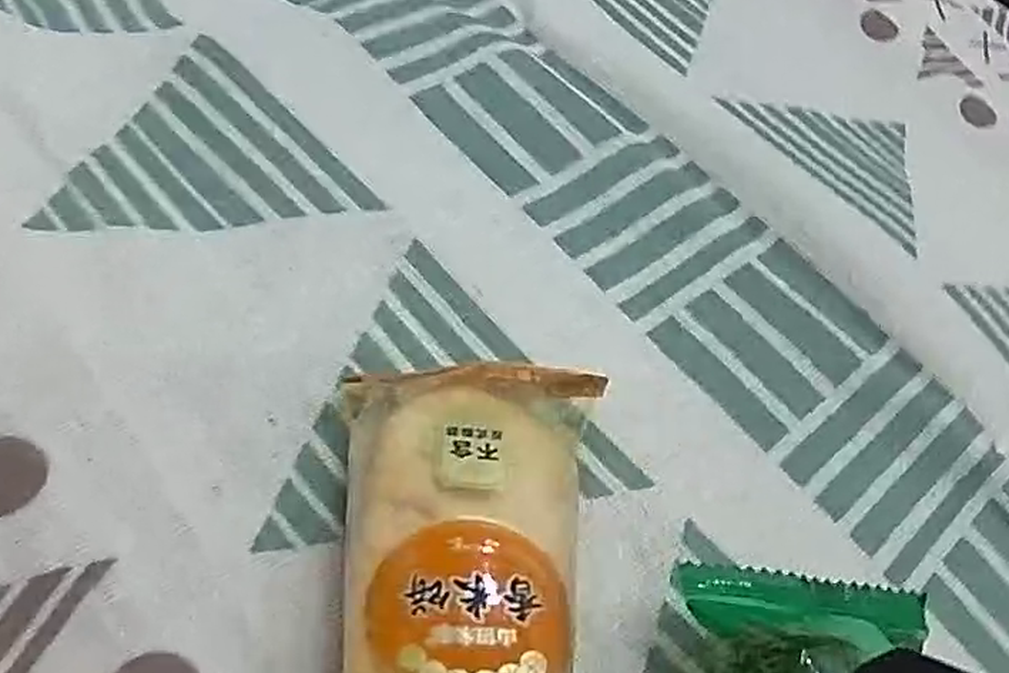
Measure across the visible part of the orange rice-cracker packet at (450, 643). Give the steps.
True span ≈ 3.3 cm
Edges: (342, 641), (574, 647)
Span in the image = √((574 - 342)² + (647 - 641)²) = 232 px
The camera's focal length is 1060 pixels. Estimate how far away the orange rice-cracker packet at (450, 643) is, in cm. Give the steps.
Distance = focal length · true span / span in the image = 1060 · 3.3 / 232 = 15.1 cm
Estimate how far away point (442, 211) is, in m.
0.230
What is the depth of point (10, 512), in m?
0.164
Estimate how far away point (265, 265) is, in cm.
20.8
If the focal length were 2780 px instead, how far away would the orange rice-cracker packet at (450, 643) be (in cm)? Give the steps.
Distance = focal length · true span / span in the image = 2780 · 3.3 / 232 = 39.5 cm
